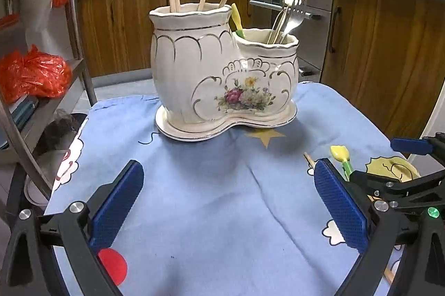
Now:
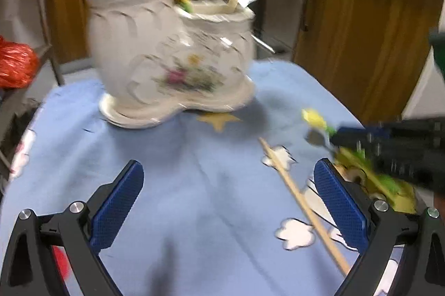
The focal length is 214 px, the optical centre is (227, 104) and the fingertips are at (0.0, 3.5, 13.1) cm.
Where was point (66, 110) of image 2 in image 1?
[116, 122]
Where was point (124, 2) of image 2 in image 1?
[190, 26]
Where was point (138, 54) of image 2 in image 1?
[203, 75]
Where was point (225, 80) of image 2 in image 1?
[275, 100]
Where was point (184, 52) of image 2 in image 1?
[242, 75]
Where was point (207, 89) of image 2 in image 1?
[258, 108]
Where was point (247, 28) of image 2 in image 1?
[293, 53]
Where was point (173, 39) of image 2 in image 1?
[232, 62]
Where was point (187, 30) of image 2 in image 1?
[244, 55]
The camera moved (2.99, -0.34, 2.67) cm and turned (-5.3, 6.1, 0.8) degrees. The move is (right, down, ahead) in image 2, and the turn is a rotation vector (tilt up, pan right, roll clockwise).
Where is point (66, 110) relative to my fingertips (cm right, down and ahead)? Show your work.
Same point in image 1: (116, 122)
Lens distortion: too large to triangulate
Depth by eye ≈ 21.7 cm
Right of the camera ≈ -20.6 cm
Down from the camera ≈ 0.8 cm
From the fingertips = (right, down, depth) − fingertips = (-20.6, 0.8, 21.7) − (0.0, 3.5, 13.1) = (-20.6, -2.7, 8.6) cm
Between the fingers? no
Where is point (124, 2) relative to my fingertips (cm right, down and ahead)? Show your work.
Same point in image 1: (190, 26)
Lens distortion: too large to triangulate
Depth by eye ≈ 13.8 cm
Right of the camera ≈ -8.0 cm
Down from the camera ≈ -7.9 cm
From the fingertips = (right, down, depth) − fingertips = (-8.0, -7.9, 13.8) − (0.0, 3.5, 13.1) = (-8.0, -11.4, 0.7) cm
Between the fingers? no
